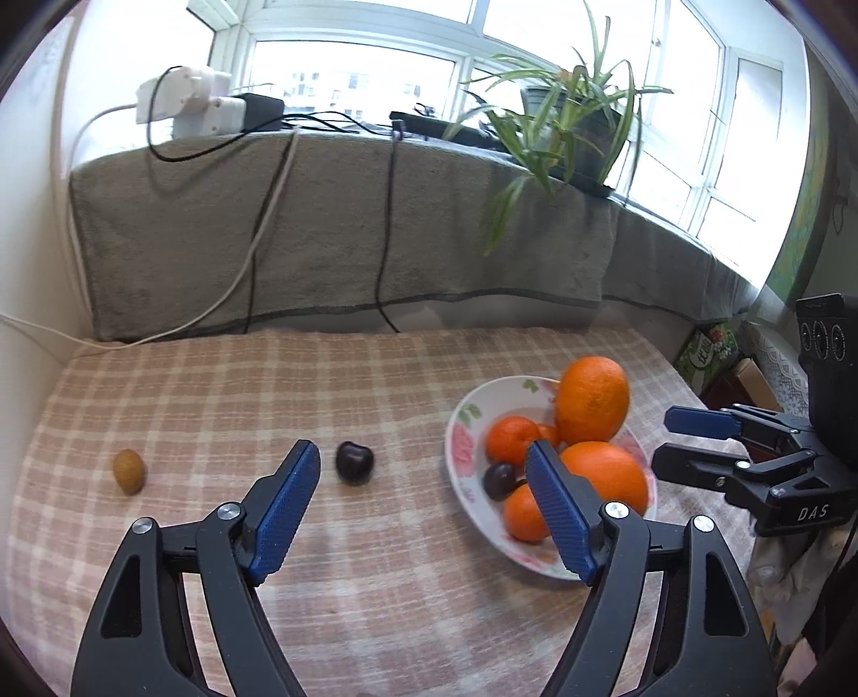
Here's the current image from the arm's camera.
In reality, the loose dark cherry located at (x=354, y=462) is 2.6 centimetres wide.
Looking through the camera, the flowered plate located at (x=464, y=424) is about 23.5 centimetres away.
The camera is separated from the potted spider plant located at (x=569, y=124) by 19.7 centimetres.
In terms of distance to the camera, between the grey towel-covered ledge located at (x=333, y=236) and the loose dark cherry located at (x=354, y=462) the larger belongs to the grey towel-covered ledge.
